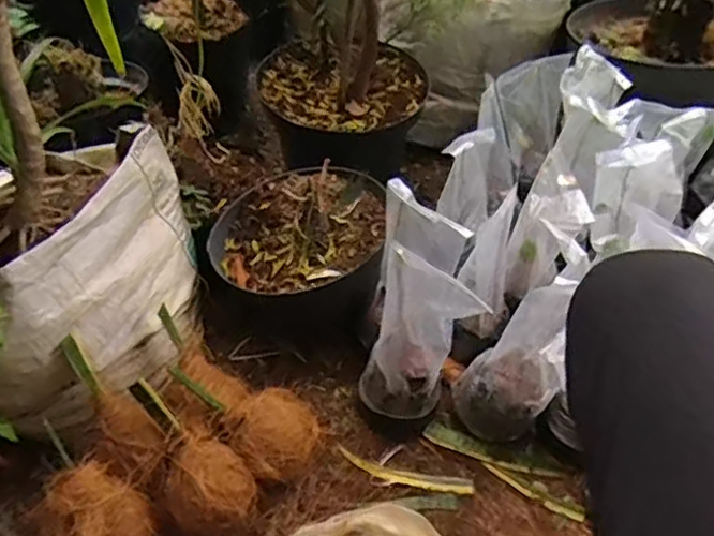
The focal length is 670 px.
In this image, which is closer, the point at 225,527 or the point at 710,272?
the point at 710,272

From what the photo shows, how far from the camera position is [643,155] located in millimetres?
780

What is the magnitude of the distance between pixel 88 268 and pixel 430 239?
1.225 ft

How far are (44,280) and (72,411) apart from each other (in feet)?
0.517

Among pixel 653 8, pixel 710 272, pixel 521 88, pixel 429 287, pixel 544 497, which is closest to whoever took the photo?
pixel 710 272

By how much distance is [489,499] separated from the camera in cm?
75.5

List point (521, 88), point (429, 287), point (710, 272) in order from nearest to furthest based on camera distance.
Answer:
point (710, 272) → point (429, 287) → point (521, 88)

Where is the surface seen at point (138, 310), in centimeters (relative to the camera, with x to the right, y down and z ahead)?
(-25.3, 4.9, 77.4)

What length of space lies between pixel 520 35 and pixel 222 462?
0.855 metres

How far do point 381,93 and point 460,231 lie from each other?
0.437 m

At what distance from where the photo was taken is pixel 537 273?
0.839 metres

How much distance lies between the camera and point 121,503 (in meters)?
0.672

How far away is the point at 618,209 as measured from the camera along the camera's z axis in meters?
0.779

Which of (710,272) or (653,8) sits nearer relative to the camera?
(710,272)

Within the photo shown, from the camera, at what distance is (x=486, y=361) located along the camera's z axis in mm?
769

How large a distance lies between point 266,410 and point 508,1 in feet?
2.551

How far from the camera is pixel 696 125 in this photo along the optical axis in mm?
898

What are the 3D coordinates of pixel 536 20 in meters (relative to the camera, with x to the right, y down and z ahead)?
(0.305, -0.419, 1.132)

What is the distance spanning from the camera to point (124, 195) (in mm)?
759

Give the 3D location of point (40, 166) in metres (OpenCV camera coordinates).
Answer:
(-0.319, -0.102, 0.673)

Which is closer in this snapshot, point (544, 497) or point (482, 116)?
point (544, 497)

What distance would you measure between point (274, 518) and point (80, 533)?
0.194m

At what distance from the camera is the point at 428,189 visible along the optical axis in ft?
3.838
